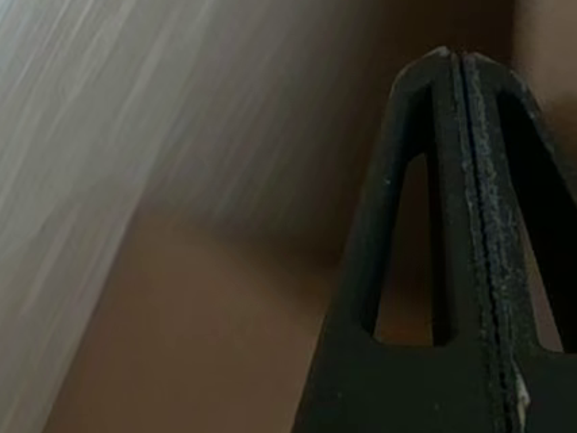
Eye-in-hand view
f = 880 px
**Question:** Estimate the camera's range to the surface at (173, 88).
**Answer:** 20.0 cm

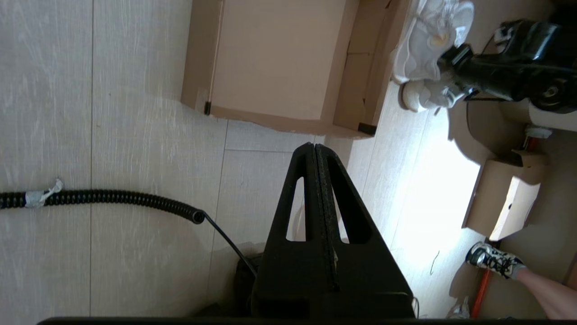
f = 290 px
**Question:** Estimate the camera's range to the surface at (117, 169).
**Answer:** 43.1 cm

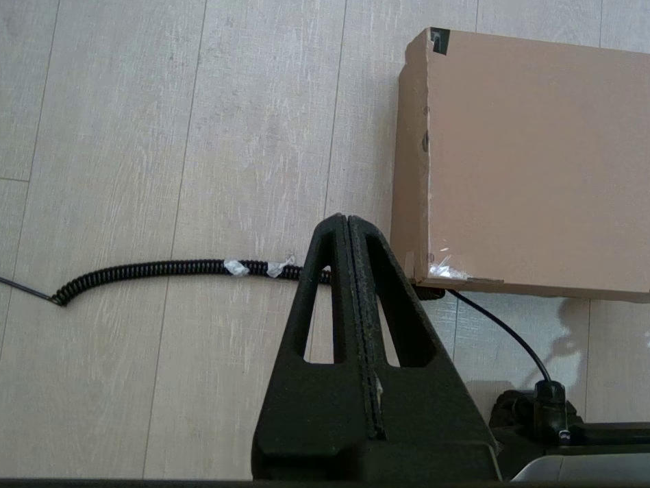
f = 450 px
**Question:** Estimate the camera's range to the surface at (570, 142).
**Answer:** 52.3 cm

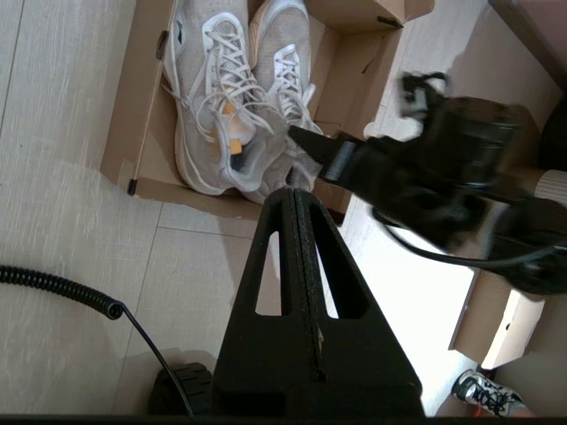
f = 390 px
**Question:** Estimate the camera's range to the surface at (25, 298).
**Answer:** 43.9 cm

